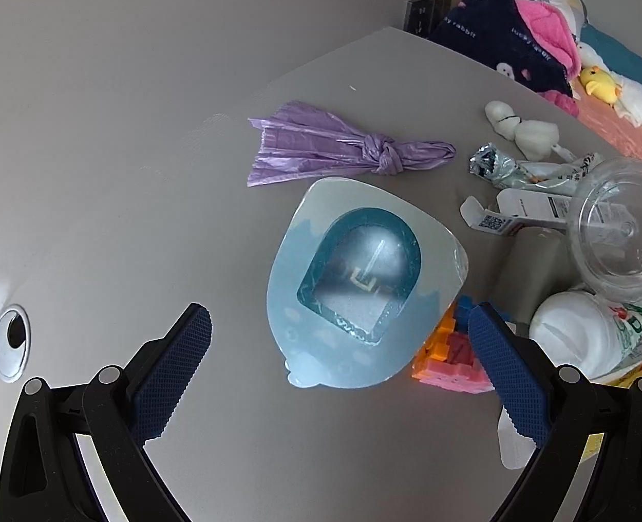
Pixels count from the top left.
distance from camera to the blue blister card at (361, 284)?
13.8 centimetres
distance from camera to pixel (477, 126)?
25.5 centimetres
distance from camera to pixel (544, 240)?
15.0 centimetres
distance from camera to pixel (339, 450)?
14.3 centimetres
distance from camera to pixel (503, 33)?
35.2 centimetres
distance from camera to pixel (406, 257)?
12.8 centimetres
